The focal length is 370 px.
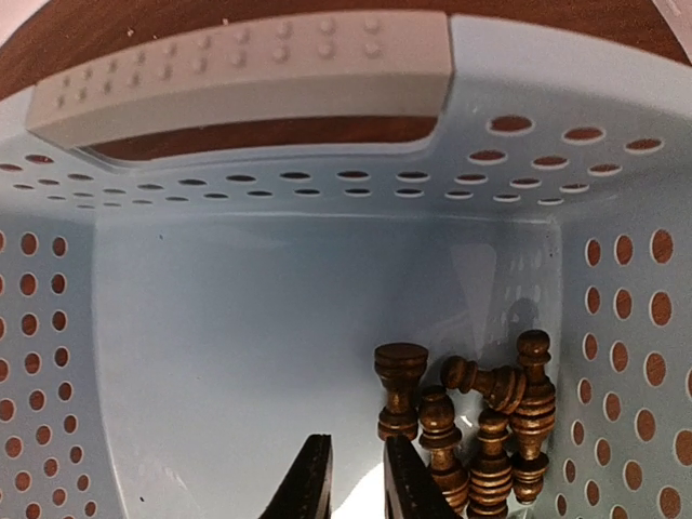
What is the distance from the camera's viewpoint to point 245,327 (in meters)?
0.127

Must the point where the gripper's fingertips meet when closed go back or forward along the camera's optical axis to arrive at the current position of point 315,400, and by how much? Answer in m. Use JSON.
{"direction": "forward", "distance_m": 0.032}

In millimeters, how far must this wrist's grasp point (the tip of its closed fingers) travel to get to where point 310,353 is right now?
42

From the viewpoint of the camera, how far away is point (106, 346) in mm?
132

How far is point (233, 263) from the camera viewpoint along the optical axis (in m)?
0.128

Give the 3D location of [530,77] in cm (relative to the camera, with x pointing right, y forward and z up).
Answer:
(2.5, 4.3, 2.5)

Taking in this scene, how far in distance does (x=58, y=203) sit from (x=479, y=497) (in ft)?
0.608

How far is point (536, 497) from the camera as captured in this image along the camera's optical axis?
0.369ft

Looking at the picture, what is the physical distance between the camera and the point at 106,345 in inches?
5.18

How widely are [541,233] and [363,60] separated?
100mm

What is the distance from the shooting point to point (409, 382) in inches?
4.27

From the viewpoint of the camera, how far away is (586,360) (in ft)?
0.319

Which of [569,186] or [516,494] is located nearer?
[569,186]

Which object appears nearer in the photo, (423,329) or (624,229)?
(624,229)

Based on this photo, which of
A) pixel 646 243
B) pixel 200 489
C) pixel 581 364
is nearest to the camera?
pixel 646 243

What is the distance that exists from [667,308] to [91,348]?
0.202 metres

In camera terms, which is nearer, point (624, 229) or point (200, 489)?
point (624, 229)

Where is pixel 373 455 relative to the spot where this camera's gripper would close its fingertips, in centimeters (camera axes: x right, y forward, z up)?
(0.7, 3.0, -1.9)

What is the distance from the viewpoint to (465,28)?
4.3 cm

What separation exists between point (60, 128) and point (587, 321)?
0.147 m

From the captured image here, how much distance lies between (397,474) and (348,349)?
54 millimetres

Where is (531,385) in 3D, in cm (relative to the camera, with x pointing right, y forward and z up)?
(5.9, 10.6, -4.3)

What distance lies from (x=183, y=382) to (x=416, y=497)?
10.3 centimetres

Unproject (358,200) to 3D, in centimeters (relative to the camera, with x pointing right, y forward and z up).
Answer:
(0.2, 11.1, 1.7)

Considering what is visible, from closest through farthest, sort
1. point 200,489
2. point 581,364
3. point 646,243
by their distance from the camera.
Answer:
1. point 646,243
2. point 581,364
3. point 200,489

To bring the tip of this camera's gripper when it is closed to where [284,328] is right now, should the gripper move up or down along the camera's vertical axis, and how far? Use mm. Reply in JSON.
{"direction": "up", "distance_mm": 29}

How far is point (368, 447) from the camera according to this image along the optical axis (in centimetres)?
12.2
